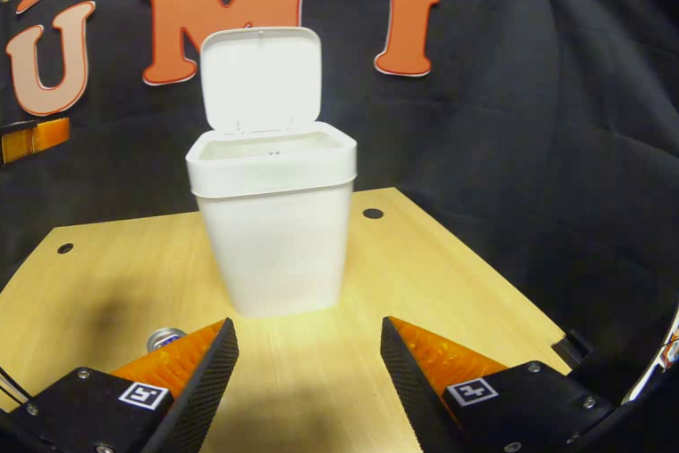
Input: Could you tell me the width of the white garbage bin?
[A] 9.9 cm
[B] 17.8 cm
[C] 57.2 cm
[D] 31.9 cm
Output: [B] 17.8 cm
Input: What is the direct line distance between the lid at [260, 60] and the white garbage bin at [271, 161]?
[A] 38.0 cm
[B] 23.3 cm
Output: [B] 23.3 cm
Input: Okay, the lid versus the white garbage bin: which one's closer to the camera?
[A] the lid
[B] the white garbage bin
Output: [B] the white garbage bin
